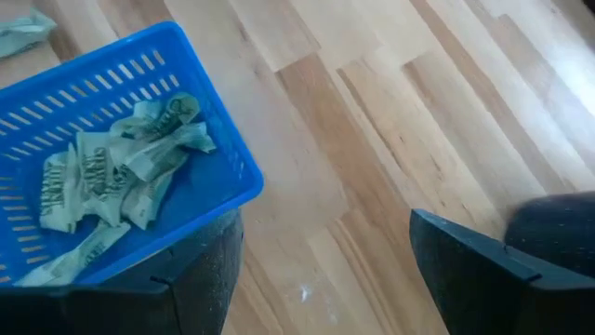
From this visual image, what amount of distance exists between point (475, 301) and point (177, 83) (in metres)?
0.211

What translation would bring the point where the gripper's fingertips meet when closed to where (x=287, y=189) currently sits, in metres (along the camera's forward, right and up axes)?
(0.111, -0.022, 0.004)

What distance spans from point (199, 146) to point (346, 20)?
0.159m

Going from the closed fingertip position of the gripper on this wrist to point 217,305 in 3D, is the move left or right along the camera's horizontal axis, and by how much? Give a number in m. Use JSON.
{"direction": "left", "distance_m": 0.034}

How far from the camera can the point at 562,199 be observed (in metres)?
0.198

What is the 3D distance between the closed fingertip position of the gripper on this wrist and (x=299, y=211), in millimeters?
110

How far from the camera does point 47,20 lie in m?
0.218

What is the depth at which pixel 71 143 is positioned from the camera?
195mm

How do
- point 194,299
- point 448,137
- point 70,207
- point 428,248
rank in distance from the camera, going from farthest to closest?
point 448,137, point 70,207, point 428,248, point 194,299

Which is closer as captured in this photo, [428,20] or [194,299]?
[194,299]

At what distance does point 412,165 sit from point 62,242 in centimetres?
25.1

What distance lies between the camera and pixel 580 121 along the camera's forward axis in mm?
250

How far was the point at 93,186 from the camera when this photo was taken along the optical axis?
197mm

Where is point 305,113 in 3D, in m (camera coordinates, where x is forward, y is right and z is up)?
(0.232, 0.001, 0.042)

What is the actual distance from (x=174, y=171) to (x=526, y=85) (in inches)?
11.46

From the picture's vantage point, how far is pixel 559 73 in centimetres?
25.8

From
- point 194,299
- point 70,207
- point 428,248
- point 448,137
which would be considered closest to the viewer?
point 194,299

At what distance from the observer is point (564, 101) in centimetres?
25.3

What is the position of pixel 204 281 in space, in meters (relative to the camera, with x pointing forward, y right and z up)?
(0.073, -0.024, -0.027)

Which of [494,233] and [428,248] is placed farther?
[494,233]

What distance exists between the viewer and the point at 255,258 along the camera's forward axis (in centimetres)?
20.9

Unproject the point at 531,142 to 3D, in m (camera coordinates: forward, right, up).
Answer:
(0.243, 0.184, 0.021)

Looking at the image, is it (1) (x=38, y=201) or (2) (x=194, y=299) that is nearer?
(2) (x=194, y=299)

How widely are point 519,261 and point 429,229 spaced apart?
27mm

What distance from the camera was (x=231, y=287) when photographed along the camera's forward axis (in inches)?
3.66

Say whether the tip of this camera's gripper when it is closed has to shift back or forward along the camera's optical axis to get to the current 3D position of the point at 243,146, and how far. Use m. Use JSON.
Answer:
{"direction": "forward", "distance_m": 0.054}

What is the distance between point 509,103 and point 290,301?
234 millimetres
